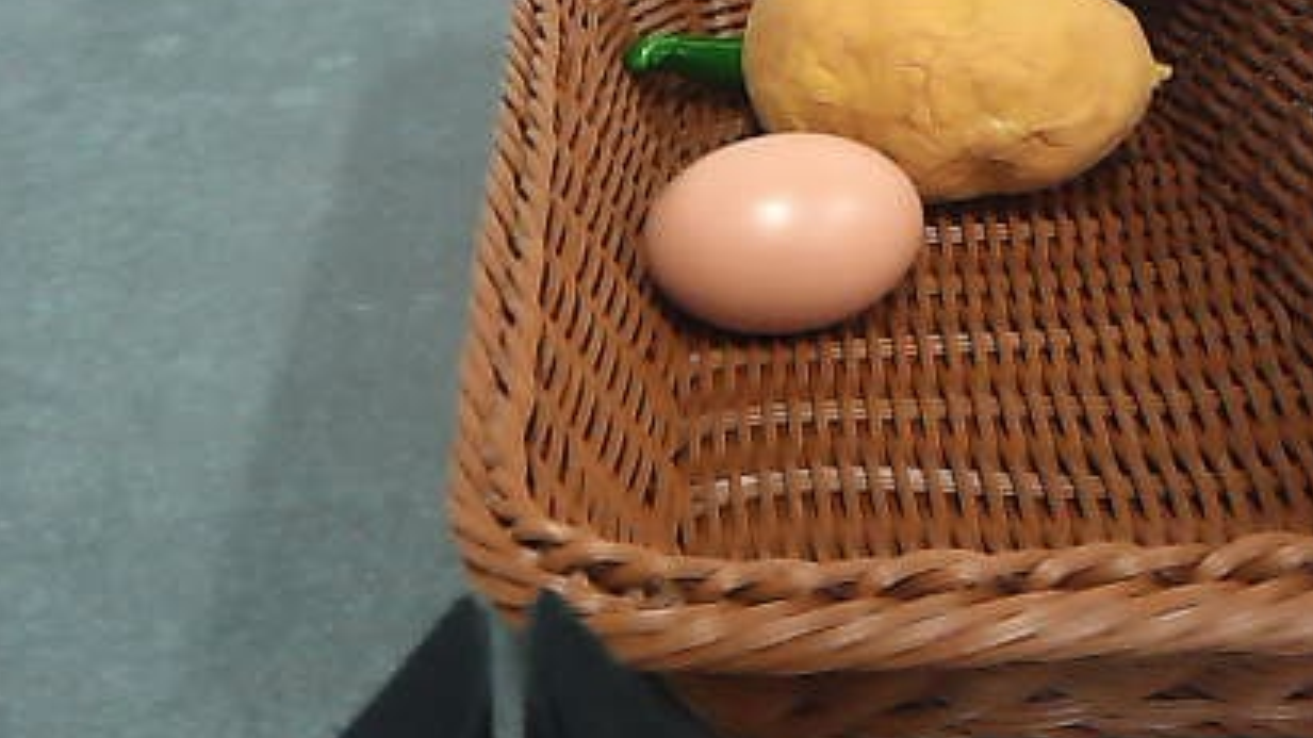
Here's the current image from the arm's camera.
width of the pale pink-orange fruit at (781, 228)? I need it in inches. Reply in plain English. About 1.7 inches.
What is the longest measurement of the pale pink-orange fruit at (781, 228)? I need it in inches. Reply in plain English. It's about 2.4 inches long.
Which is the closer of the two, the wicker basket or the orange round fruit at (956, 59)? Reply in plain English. That's the wicker basket.
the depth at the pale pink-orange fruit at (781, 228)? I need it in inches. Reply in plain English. Roughly 11.8 inches.
